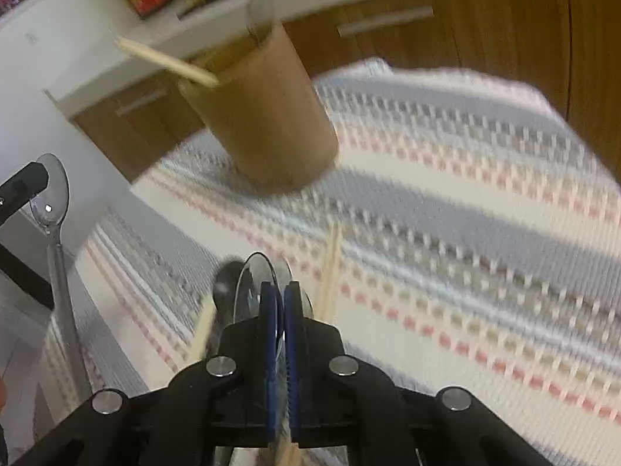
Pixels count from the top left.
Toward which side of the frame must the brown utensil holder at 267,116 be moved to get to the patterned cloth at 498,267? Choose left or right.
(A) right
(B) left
(A) right

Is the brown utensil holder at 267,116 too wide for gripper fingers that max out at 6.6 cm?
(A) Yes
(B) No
(A) Yes

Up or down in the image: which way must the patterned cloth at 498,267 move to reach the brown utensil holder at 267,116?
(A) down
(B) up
(B) up

